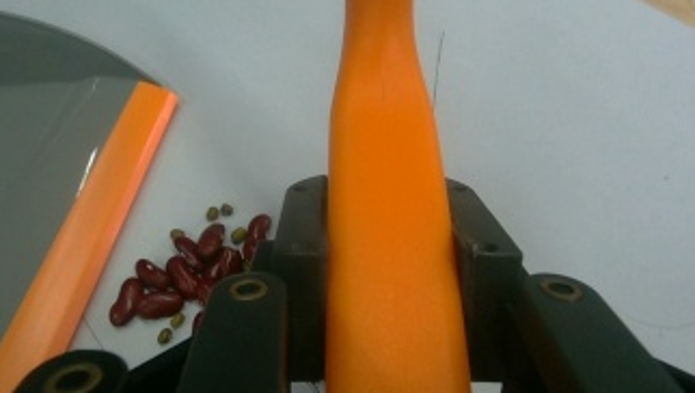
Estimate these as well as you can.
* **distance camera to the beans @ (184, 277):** 15 centimeters
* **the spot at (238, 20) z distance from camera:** 23 centimeters
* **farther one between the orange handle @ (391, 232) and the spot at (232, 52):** The spot at (232, 52)
